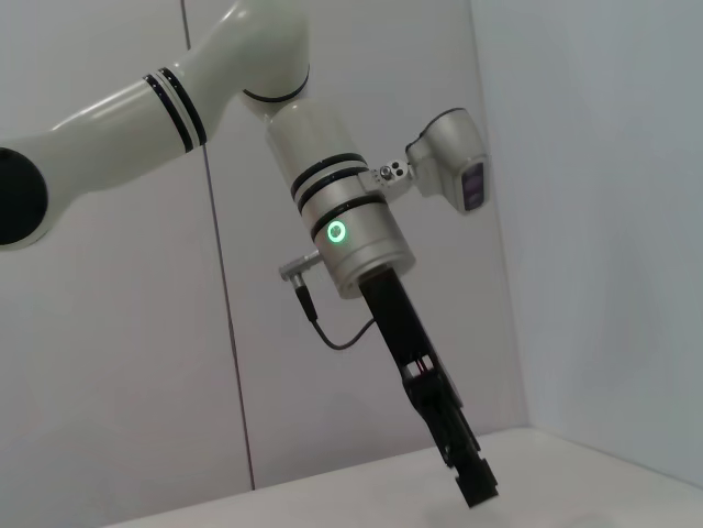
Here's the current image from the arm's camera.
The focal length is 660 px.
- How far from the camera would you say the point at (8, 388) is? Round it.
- About 86 cm from the camera.
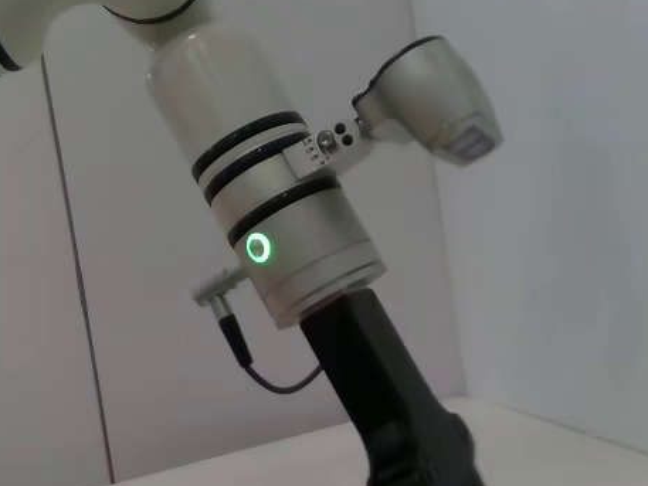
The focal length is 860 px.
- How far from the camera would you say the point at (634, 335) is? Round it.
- About 72 cm from the camera.
